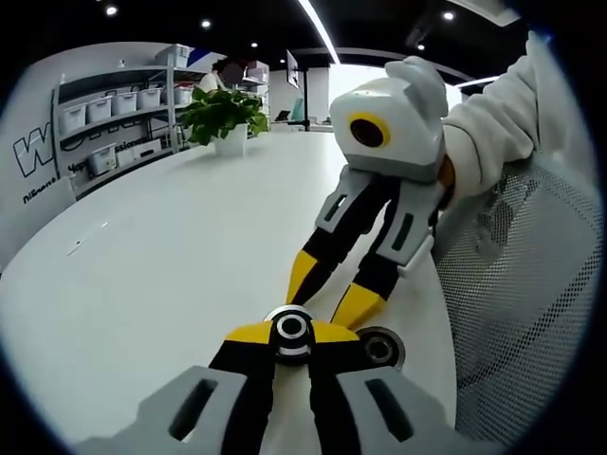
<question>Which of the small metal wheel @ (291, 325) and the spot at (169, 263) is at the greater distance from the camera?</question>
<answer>The spot at (169, 263).</answer>
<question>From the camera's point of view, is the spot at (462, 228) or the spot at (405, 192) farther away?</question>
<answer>The spot at (462, 228).</answer>
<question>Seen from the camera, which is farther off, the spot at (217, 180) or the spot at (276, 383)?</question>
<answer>The spot at (217, 180).</answer>
